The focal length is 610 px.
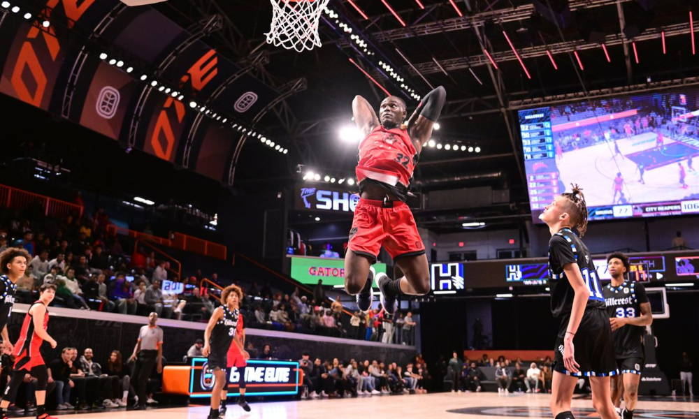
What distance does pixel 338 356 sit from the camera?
1905 centimetres

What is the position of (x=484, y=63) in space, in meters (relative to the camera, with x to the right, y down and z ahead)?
(4.04, -4.35, 18.36)

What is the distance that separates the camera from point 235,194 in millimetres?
26656

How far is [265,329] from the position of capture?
16.7m

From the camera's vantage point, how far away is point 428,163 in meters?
25.7

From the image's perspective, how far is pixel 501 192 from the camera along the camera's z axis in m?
26.3

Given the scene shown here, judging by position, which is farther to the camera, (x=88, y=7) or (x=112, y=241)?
(x=112, y=241)

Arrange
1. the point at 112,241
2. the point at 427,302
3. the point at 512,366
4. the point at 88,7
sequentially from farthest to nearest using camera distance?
the point at 427,302
the point at 512,366
the point at 112,241
the point at 88,7

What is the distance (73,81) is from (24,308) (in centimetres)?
813

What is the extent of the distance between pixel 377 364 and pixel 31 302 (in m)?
11.4

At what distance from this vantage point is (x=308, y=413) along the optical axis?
33.0ft

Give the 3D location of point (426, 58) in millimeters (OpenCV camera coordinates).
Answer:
(2449, -4842, 19672)

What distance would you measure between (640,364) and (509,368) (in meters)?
16.9

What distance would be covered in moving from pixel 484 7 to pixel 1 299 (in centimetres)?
1404

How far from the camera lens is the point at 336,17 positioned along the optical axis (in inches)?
589

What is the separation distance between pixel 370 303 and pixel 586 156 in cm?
1616

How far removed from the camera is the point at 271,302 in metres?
17.9

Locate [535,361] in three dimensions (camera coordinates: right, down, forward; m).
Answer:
(7.36, 6.01, 24.30)

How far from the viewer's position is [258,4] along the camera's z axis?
17250mm

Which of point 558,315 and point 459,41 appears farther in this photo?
point 459,41

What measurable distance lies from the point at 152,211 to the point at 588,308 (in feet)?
76.6

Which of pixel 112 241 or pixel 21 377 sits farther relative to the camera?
pixel 112 241

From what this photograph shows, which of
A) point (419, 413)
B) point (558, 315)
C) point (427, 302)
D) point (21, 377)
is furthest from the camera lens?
point (427, 302)
